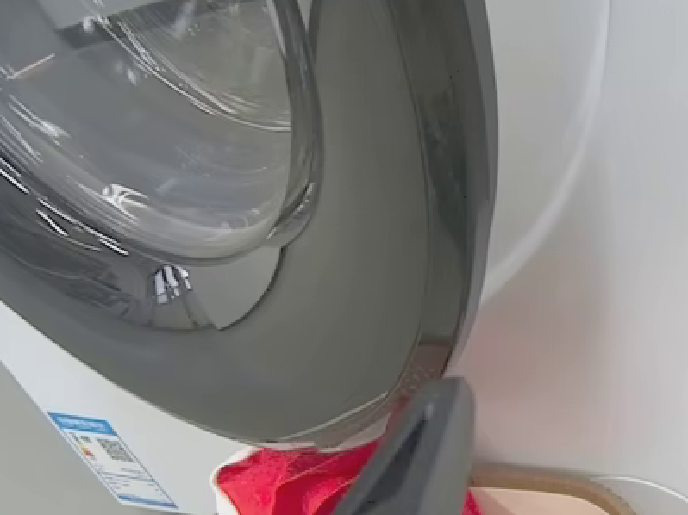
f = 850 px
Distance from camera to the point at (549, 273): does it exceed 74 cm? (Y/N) N
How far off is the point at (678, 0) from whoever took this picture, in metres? Maybe 0.278 m.
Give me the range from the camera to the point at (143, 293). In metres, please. 0.480 m, roughly.
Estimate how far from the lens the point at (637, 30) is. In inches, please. It's roughly 11.5 in from the lens.
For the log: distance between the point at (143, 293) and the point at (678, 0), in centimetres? Around 31.3 cm, point to point.
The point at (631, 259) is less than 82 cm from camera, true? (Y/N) Y
